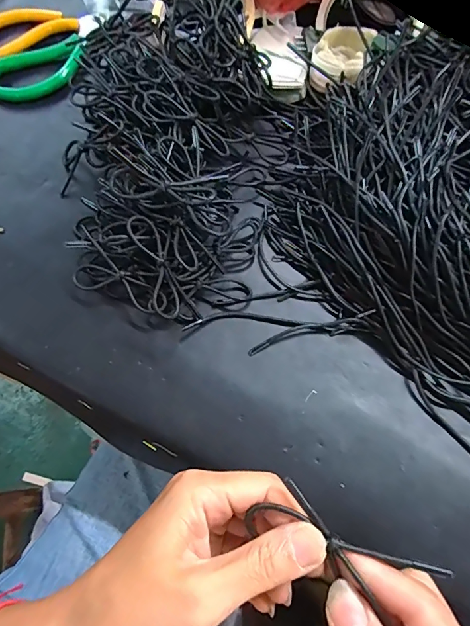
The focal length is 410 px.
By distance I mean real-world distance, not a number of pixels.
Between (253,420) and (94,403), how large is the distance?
0.110m

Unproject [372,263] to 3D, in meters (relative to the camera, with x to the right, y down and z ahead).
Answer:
(0.094, -0.034, 0.281)

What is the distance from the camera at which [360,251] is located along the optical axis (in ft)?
0.924

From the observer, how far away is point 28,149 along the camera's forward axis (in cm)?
34.6

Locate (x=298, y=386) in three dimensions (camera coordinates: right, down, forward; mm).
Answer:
(43, 50, 278)

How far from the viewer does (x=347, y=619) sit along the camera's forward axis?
0.549 ft

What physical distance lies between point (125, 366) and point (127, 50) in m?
0.268

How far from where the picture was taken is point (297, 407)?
0.272 metres

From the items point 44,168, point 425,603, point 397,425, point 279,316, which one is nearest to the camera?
point 425,603

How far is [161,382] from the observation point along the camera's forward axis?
280mm

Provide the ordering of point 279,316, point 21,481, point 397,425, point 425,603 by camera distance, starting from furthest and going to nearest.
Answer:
point 21,481 → point 279,316 → point 397,425 → point 425,603

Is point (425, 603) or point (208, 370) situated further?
point (208, 370)

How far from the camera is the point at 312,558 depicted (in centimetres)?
17.4

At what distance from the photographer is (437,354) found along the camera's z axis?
284mm

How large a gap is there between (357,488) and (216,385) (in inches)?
4.29

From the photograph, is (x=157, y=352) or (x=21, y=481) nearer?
(x=157, y=352)

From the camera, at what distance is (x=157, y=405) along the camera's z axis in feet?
0.900

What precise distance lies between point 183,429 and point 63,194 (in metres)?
0.210

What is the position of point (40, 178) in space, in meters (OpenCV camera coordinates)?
(-0.157, -0.109, 0.333)

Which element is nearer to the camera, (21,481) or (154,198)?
(154,198)

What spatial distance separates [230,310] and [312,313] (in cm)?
6.2

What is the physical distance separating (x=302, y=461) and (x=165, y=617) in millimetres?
127

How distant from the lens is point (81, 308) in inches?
11.76
